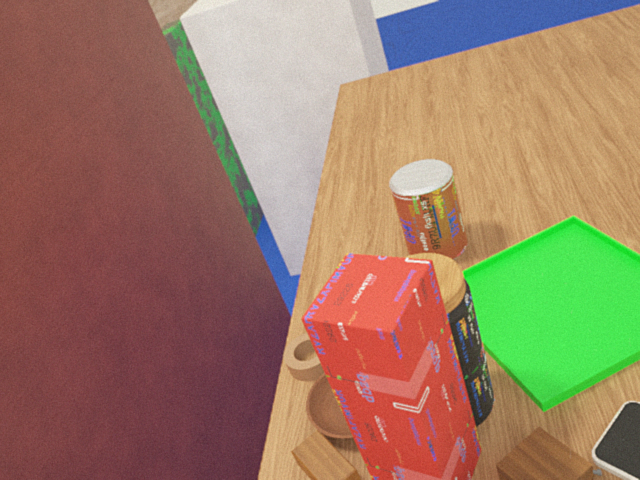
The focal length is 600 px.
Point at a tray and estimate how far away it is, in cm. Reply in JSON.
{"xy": [559, 310], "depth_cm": 60.1}
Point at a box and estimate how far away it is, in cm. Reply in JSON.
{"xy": [395, 368], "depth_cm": 37.2}
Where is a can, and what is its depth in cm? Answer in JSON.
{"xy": [429, 208], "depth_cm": 67.2}
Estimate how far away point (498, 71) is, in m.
1.13
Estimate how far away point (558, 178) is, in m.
0.79
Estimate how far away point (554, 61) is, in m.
1.09
